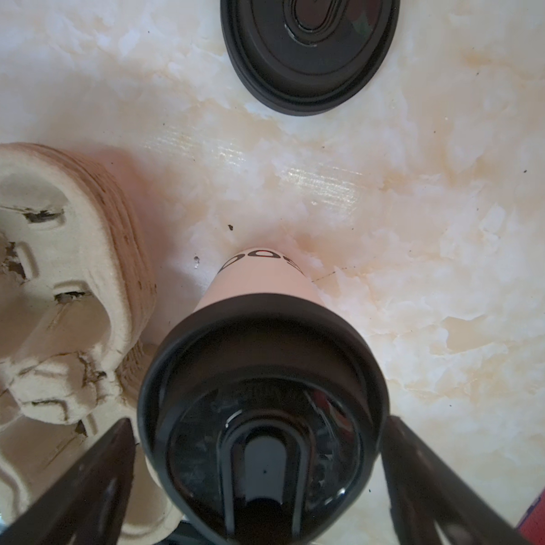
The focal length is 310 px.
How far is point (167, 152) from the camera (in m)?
0.186
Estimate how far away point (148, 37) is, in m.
0.169
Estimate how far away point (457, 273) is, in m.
0.210
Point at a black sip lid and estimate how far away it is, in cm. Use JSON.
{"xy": [262, 411], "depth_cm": 8.7}
